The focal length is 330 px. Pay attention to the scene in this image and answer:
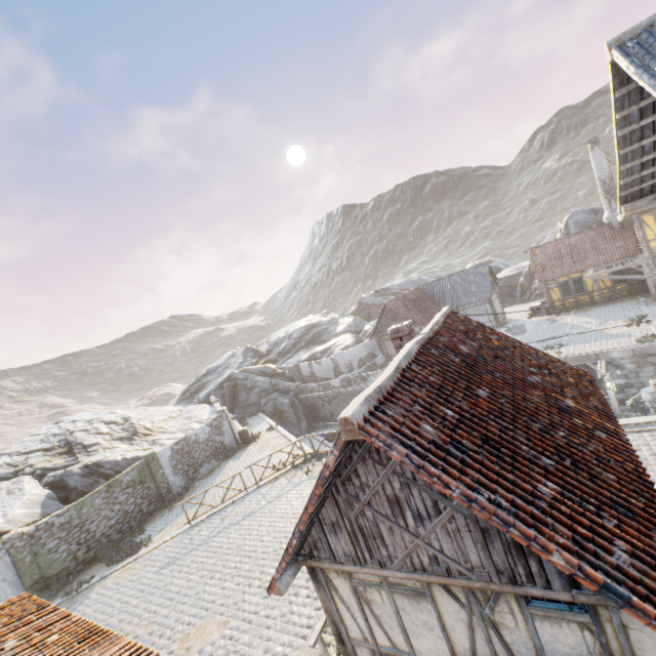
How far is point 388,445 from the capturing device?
4.07 metres

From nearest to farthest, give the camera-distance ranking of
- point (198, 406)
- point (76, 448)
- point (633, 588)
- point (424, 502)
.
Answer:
point (633, 588), point (424, 502), point (76, 448), point (198, 406)

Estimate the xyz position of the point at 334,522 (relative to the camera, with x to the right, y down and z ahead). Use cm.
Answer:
(12, 339, 573)

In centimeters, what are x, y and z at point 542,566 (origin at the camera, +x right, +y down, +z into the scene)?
(273, 303, 416)

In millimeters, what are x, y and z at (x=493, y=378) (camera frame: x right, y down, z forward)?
(3460, 1060, 6855)

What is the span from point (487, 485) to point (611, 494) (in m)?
2.25

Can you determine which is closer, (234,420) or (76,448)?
(76,448)

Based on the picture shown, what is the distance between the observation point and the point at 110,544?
1673cm

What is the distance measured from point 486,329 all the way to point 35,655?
41.0 ft

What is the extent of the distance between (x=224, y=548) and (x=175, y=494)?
29.5 ft

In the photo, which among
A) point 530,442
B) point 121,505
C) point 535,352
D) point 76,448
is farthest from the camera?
point 76,448

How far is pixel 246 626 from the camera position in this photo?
360 inches

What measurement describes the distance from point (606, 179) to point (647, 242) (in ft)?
22.9

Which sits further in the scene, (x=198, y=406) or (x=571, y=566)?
(x=198, y=406)

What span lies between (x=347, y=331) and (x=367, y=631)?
37887mm

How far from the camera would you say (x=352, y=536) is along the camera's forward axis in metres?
5.61

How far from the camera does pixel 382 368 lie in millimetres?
31719

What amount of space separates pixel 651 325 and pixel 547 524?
70.3 ft

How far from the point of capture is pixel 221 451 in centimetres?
2359

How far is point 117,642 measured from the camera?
601 cm

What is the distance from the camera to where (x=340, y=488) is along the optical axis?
5.43 m

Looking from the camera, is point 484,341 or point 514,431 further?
point 484,341

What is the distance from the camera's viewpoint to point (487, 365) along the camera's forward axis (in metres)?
7.40
